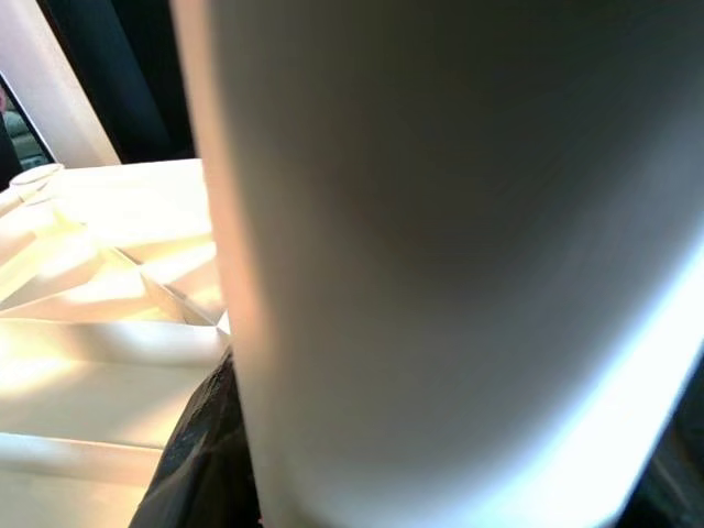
Prompt: For this image, determine the depth of point x=354, y=329. Roughly is fine.
Response: ~0.05 m

Prompt: Give the depth of the leg at x=440, y=275 relative to the camera. Roughly is fine.
Response: ~0.05 m

Prompt: Is point x=673, y=103 at less than 0.09 m from the camera?
Response: yes

Prompt: Estimate the real-world distance between the leg at x=440, y=275 and point x=353, y=130. Roughly is fine.
Response: ~0.02 m

